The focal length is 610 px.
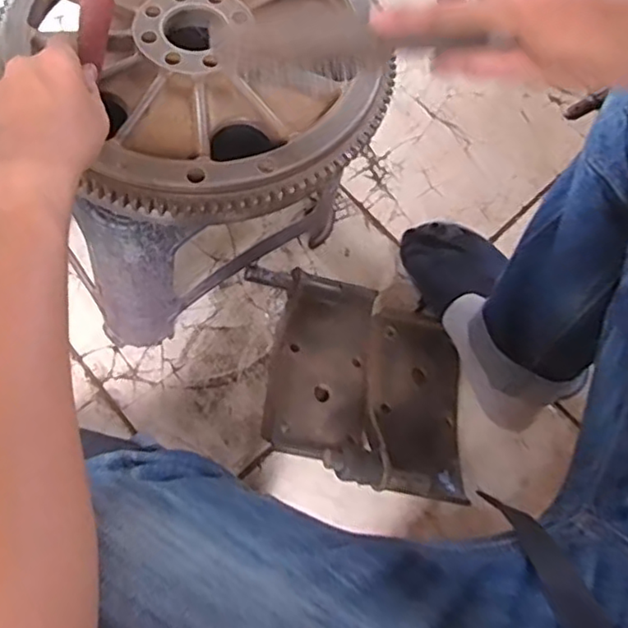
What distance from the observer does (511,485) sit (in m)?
0.756

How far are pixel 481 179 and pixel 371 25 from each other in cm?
53.7

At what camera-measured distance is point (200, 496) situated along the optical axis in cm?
27.4

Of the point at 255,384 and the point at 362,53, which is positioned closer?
the point at 362,53

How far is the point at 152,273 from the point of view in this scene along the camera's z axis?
1.736 ft

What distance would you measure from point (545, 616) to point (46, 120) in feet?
1.258

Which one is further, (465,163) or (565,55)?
(465,163)

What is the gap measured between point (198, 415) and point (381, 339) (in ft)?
0.761

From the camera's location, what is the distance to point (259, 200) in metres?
0.419

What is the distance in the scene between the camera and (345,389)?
0.749m

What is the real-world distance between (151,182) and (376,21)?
0.582 feet

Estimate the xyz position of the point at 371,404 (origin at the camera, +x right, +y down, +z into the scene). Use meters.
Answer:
(0.060, 0.096, 0.741)

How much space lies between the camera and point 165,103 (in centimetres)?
43.0

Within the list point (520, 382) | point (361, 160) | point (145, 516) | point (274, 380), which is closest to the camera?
point (145, 516)

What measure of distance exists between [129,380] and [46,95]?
0.456 m

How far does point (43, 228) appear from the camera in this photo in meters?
0.259

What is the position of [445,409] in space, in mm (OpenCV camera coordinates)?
(142, 103, 764)

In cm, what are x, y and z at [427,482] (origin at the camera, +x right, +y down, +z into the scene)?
(11.0, 16.7, 70.2)

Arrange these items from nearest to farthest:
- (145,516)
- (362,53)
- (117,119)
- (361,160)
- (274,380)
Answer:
(145,516) < (362,53) < (117,119) < (274,380) < (361,160)

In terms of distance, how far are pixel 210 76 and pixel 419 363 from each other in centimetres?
44.5

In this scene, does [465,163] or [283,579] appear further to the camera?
[465,163]

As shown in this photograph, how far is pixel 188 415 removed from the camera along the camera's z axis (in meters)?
0.713

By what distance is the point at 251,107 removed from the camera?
0.445m
